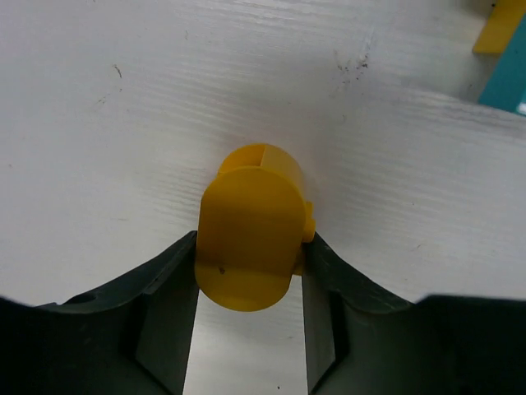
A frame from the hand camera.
Q: If the robot was trying to centre the cyan lego near (x=505, y=82), did its aim overshoot to the right?
A: no
Q: Turn this picture through a half turn: is the cyan lego near (x=505, y=82) then on the left or right of it?
A: left
